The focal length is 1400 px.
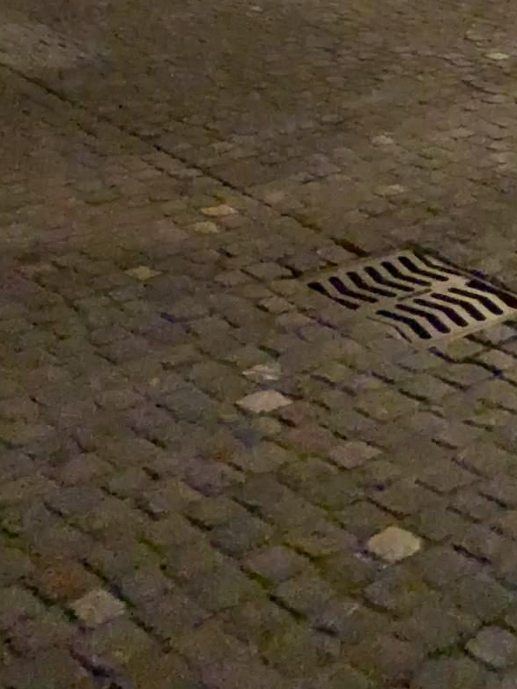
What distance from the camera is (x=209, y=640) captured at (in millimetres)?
2151

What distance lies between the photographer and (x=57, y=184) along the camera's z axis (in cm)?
414

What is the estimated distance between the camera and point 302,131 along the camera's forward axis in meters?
4.53

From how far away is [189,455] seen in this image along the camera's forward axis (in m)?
2.68

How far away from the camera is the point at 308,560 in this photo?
234cm

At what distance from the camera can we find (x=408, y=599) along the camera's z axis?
2.22 m

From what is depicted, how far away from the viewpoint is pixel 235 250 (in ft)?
12.0

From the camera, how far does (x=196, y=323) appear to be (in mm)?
3246
